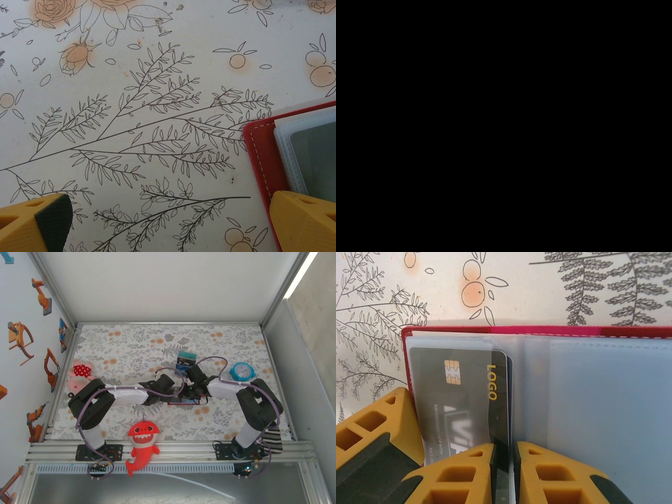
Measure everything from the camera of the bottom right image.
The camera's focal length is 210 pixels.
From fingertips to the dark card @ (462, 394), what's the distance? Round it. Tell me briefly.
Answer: Straight-line range from the fingertips to the dark card @ (462, 394): 3 cm.
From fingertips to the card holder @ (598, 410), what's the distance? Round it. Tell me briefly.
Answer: Straight-line range from the fingertips to the card holder @ (598, 410): 4 cm.
